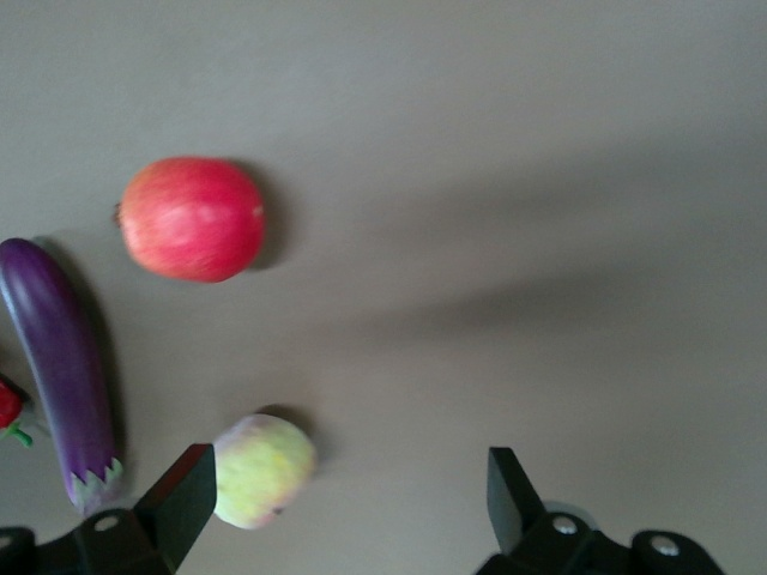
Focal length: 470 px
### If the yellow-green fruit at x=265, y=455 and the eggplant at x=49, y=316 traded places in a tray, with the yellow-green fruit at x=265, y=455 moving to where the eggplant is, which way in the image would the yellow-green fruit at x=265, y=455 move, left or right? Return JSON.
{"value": "left"}

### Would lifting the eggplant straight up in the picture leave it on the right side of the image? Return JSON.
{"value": "no"}

